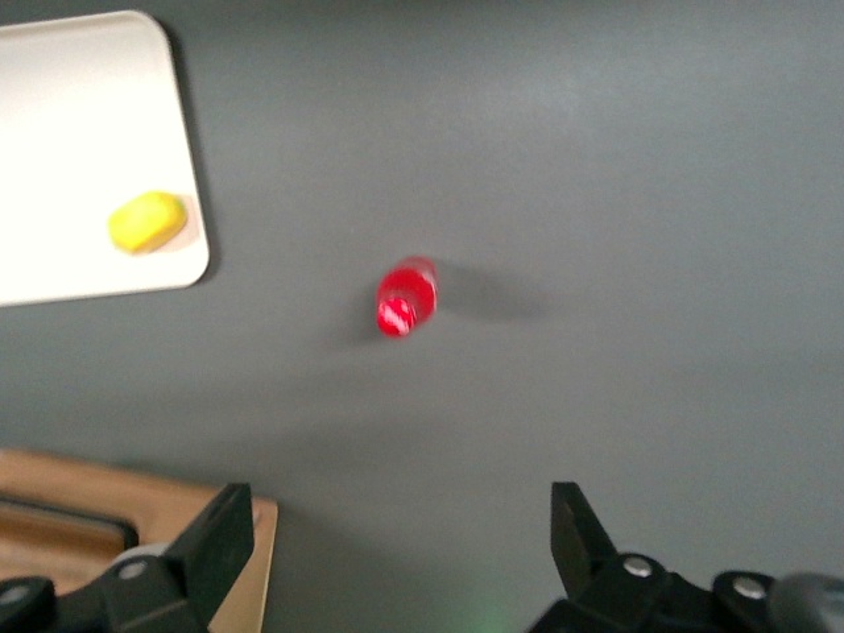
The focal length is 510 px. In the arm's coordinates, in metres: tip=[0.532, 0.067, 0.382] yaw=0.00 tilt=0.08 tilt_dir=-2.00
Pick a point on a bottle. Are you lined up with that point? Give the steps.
Bottle: at (405, 298)
Where the gripper would land: (428, 316)
Error right in the picture ~ -0.015 m
Error up in the picture ~ 0.021 m
Picture right, in the arm's axes = (cos(yaw), sin(yaw)) = (cos(0.00), sin(0.00)) = (1.000, 0.000)
Picture up, in the arm's axes = (-sin(yaw), cos(yaw)) = (0.000, 1.000)
Move = error right * picture right + error up * picture up = -0.015 * (1.000, 0.000) + 0.021 * (0.000, 1.000) = (-0.015, 0.021) m
Goal = tip + move = (0.532, 0.067) + (-0.015, 0.021) = (0.517, 0.088) m
Distance to move = sqrt((-0.015)**2 + 0.021**2) = 0.026 m
Lined up (within 0.02 m)? 0.026 >= 0.02, so no
